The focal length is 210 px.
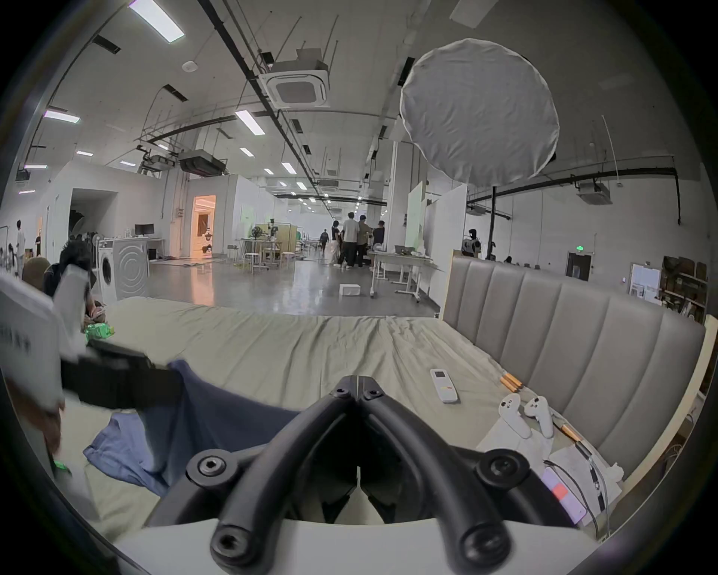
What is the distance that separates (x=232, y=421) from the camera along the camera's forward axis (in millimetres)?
325

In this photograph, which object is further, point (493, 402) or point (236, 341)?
point (236, 341)

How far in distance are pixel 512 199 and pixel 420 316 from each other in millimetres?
8254

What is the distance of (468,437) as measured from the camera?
0.338m

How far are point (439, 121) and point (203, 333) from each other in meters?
1.460

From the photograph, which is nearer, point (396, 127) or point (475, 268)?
point (475, 268)

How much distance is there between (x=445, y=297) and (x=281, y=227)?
671.0cm

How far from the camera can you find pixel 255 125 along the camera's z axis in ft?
11.282

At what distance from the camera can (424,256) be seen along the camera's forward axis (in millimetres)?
3572

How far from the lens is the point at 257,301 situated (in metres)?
2.843

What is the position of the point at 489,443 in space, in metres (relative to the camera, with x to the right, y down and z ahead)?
(0.272, 0.325, 0.307)

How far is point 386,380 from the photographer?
546 mm

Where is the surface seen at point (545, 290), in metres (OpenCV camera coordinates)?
(0.548, 0.008, 0.465)

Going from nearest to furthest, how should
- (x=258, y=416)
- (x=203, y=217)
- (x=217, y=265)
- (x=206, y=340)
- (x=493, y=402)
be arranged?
(x=258, y=416)
(x=493, y=402)
(x=206, y=340)
(x=217, y=265)
(x=203, y=217)

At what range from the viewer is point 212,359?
51.7 cm

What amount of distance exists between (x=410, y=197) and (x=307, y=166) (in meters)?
4.863

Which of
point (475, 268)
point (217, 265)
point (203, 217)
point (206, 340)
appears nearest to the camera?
point (206, 340)

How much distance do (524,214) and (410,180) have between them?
16.774ft

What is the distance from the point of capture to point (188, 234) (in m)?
5.725

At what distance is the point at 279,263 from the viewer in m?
5.963

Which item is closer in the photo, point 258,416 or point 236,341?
point 258,416

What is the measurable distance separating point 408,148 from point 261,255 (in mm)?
5323

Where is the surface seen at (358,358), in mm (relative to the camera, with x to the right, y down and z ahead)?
(-3, 227, 661)
